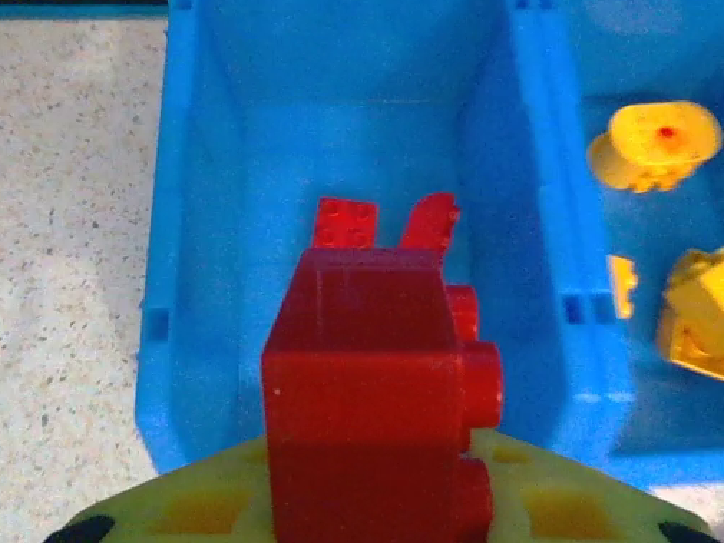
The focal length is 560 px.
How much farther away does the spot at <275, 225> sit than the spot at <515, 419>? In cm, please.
8.1

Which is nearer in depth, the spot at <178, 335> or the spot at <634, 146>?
spot at <178, 335>

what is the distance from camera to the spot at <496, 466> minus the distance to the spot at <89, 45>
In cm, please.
-27.0

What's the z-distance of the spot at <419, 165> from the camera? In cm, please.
32.4

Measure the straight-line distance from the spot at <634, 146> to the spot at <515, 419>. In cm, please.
17.0

